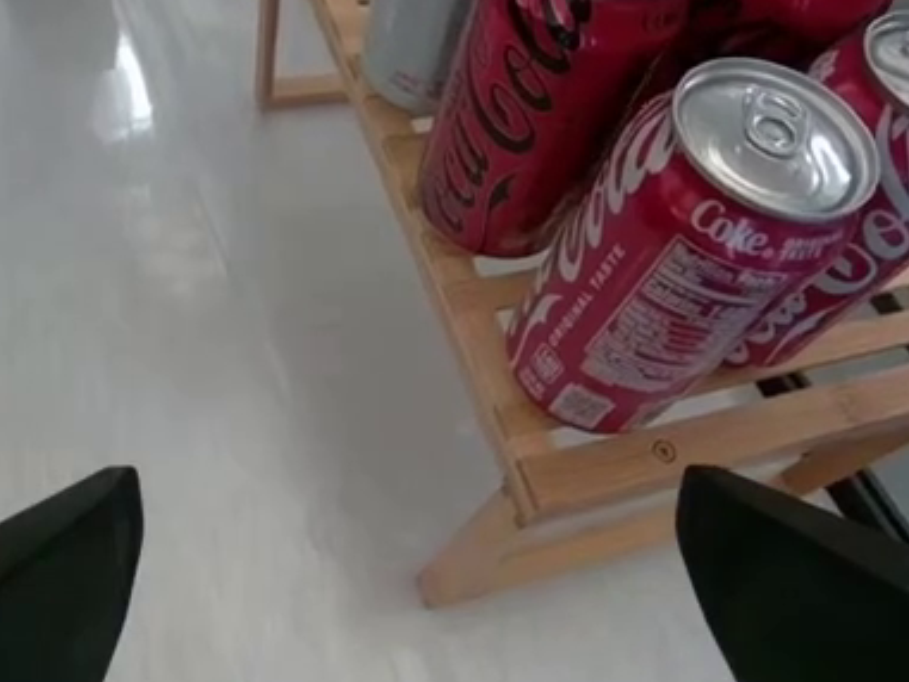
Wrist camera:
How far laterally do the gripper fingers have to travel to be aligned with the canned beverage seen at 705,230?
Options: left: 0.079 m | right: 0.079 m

right: 0.079 m

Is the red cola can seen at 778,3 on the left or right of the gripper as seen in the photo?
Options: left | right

right

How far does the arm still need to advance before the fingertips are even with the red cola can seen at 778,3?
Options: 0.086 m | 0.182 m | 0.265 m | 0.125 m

0.182 m

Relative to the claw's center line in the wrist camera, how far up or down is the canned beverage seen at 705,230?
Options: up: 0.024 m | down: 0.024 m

up: 0.024 m

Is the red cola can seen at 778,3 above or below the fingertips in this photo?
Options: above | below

above

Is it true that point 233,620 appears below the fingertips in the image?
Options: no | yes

yes

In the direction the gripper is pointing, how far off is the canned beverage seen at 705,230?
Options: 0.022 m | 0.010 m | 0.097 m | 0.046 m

0.097 m

